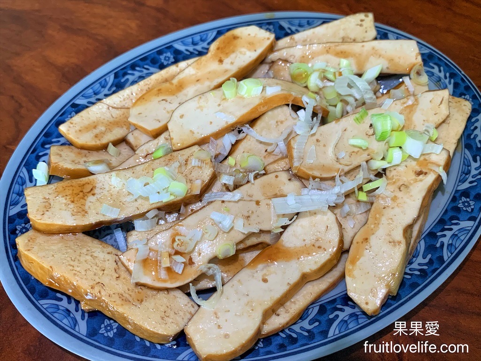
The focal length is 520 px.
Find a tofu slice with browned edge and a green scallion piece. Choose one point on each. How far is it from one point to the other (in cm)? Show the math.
Tofu slice with browned edge: at (101, 191), depth ≈ 25.4 cm
Green scallion piece: at (381, 126), depth ≈ 25.5 cm
Gap in the image plane ≈ 14.1 cm
Depth gap = 25.5 - 25.4 = 0.1 cm
Distance = sqrt(gap in the image plane^2 + depth gap^2) = sqrt(14.1^2 + 0.1^2) = 14.1 cm
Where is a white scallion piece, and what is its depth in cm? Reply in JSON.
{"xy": [218, 286], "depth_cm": 23.4}
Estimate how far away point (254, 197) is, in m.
0.252
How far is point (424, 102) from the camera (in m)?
0.268
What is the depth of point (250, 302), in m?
0.229
